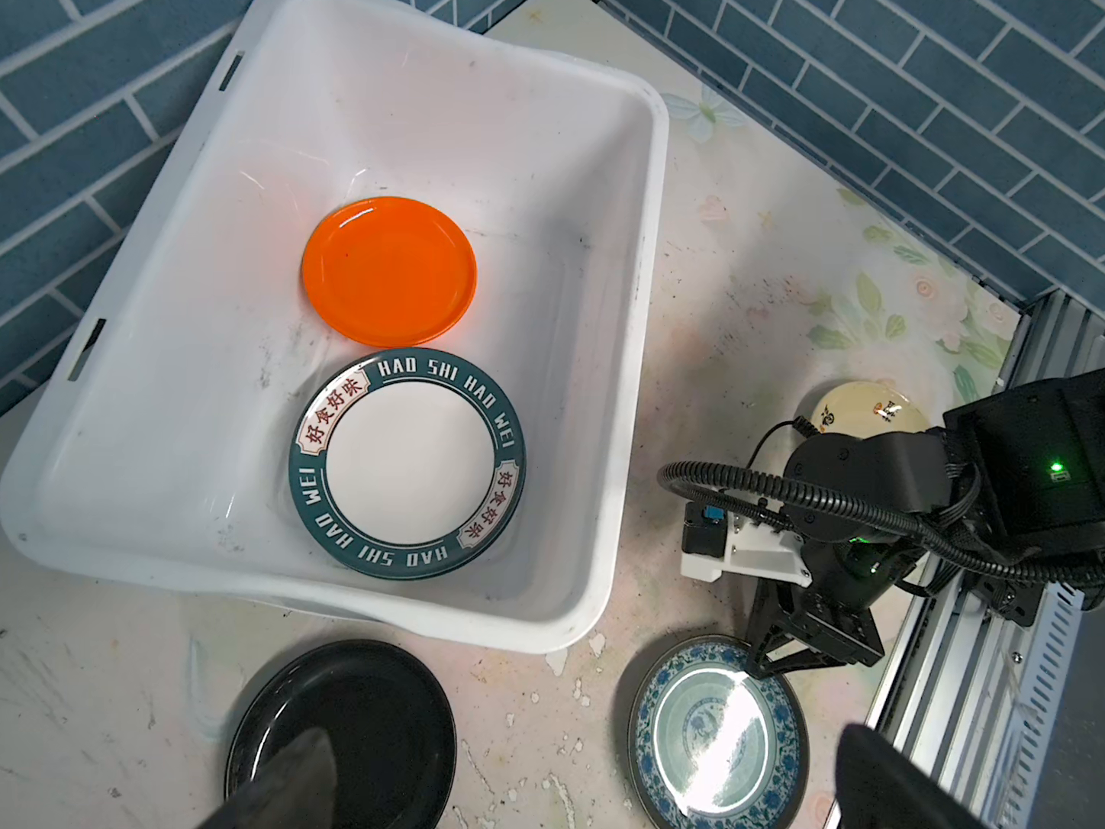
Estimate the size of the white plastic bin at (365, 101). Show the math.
Actual size ≈ 40.6 cm
Endpoints: (293, 607), (399, 4)
Size in the image = sqrt((399 - 293)^2 + (607 - 4)^2) = 612 px
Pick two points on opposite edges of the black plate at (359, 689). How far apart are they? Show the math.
Actual size ≈ 15.0 cm
Endpoints: (265, 686), (441, 813)
Size in the image = sqrt((441 - 265)^2 + (813 - 686)^2) = 217 px
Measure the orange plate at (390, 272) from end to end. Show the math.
Actual size ≈ 14.6 cm
Endpoints: (302, 272), (476, 272)
Size in the image = 476 - 302 = 174 px
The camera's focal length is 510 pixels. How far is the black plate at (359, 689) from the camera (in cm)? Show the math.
Distance = focal length * actual size / size in the image = 510 * 15.0 / 217 = 35.3 cm
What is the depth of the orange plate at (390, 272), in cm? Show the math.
Distance = focal length * actual size / size in the image = 510 * 14.6 / 174 = 42.8 cm
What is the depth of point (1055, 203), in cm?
57.9
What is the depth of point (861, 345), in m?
0.56
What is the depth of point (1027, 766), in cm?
45.5
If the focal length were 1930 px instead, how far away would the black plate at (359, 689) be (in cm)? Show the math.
Distance = focal length * actual size / size in the image = 1930 * 15.0 / 217 = 133.4 cm
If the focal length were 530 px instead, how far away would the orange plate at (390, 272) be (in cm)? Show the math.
Distance = focal length * actual size / size in the image = 530 * 14.6 / 174 = 44.5 cm
